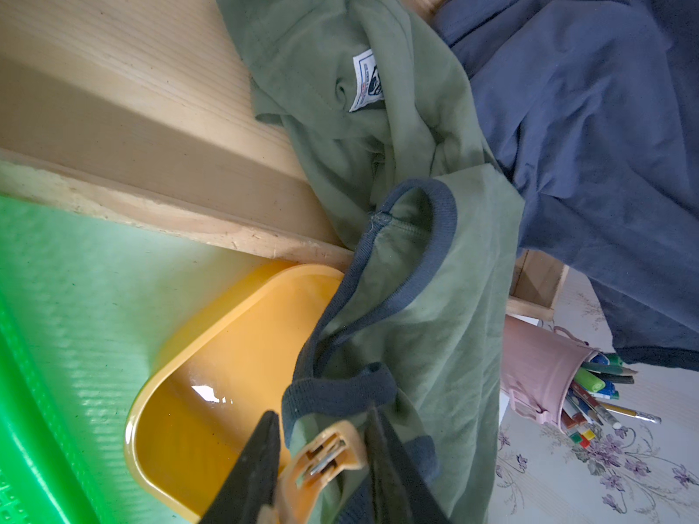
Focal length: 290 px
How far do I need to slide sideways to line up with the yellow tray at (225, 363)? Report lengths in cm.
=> Something like 7.9 centimetres left.
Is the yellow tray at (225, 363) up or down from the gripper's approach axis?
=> Move down.
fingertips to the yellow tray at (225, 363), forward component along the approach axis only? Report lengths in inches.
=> 4.4 inches from the fingertips.
